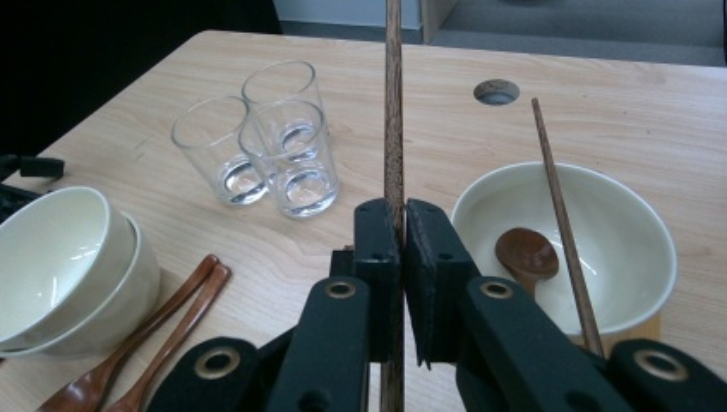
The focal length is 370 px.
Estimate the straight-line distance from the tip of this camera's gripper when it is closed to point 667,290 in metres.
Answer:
0.169

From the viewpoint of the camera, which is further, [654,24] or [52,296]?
[654,24]

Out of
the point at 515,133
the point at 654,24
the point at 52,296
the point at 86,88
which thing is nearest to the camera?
the point at 52,296

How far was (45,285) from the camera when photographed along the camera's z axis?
0.298 meters

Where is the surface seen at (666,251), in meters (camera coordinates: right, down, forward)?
(0.167, 0.025, 0.203)

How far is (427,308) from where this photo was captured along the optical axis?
77mm

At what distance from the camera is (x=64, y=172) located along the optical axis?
1.564ft

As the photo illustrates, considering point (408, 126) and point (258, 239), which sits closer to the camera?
point (258, 239)

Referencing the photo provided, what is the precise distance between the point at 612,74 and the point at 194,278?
476 mm

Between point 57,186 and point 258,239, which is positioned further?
point 57,186

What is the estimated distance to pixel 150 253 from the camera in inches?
11.84

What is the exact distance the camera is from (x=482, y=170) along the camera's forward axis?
13.82 inches

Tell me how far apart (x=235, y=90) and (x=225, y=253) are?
281 mm

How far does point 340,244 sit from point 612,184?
8.12 inches

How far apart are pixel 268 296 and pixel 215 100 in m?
0.195

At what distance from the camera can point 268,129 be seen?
34.3 centimetres

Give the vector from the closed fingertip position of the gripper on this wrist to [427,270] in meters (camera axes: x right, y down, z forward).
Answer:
(0.005, 0.007, -0.036)

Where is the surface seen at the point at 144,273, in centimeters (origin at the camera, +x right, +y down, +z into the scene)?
(-16.8, 5.2, 28.6)

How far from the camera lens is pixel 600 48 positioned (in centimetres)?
140.3

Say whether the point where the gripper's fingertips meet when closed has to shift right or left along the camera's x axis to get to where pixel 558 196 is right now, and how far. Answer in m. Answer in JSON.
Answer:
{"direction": "right", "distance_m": 0.112}

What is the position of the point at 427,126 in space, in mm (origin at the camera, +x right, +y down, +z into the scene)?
(71, -87, 405)

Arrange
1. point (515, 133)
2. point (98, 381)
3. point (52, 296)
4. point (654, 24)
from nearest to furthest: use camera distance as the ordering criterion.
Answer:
point (98, 381) < point (52, 296) < point (515, 133) < point (654, 24)

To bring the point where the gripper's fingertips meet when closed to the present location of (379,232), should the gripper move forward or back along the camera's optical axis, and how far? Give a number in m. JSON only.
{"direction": "back", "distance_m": 0.025}

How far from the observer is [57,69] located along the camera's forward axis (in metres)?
1.138

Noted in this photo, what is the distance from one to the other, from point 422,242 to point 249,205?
0.321 m

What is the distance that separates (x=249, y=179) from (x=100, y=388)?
0.202m

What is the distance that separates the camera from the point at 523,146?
1.185ft
